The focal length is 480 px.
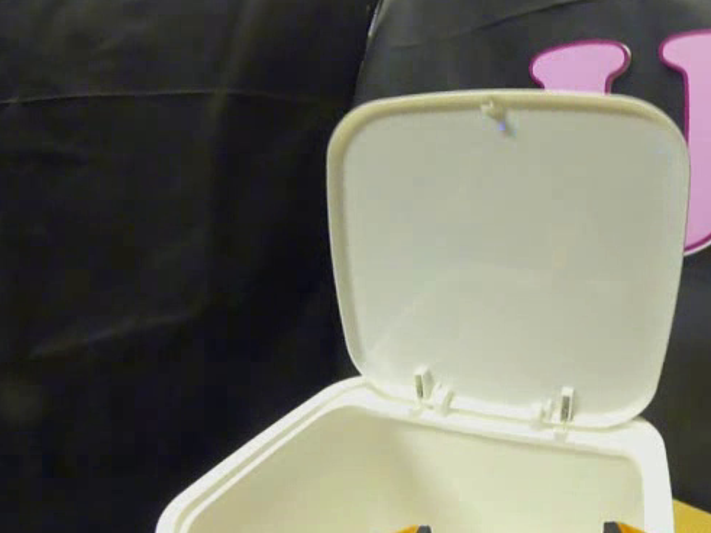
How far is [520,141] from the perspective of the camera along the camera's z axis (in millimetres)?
221

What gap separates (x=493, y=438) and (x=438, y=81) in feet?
2.059

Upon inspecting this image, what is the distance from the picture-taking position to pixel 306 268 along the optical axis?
32.03 inches

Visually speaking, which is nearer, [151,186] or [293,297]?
[151,186]

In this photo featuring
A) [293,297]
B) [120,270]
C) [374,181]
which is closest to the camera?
[374,181]

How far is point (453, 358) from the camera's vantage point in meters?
0.266

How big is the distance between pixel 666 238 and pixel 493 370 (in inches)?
4.98

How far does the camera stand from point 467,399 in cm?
26.6

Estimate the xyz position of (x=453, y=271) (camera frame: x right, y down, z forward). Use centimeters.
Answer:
(5.3, 0.3, 25.5)

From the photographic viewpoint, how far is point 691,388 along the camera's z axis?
0.428 metres

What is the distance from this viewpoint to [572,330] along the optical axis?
22.7cm

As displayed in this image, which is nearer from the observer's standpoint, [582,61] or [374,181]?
[374,181]

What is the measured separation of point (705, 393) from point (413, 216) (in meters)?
0.430

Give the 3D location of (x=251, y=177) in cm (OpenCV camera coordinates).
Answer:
(-17.4, -16.6, 75.3)

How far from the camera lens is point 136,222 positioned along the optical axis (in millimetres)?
646

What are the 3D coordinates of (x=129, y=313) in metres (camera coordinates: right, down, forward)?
(-0.334, 0.052, 0.636)

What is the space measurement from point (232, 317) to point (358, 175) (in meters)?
0.523

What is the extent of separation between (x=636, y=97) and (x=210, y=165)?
58.7 centimetres

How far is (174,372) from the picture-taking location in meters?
0.674

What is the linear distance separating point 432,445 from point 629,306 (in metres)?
0.149

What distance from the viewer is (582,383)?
22.7 cm

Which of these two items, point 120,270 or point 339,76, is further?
point 339,76

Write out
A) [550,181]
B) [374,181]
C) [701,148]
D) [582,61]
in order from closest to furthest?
1. [550,181]
2. [374,181]
3. [701,148]
4. [582,61]
